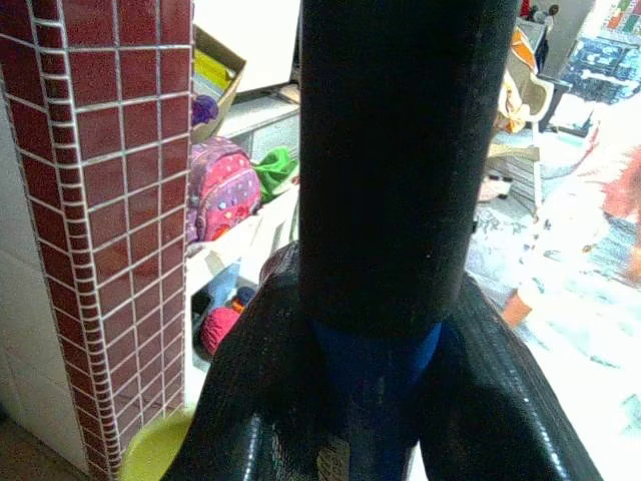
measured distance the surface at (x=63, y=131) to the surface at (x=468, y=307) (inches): 15.1
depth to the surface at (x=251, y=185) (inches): 33.8
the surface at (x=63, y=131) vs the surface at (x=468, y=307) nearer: surface at (x=468, y=307)
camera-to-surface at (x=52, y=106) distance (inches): 13.1
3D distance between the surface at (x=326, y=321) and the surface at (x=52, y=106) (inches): 14.6
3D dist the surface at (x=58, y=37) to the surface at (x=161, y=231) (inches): 10.0
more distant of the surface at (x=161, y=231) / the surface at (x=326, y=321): surface at (x=161, y=231)
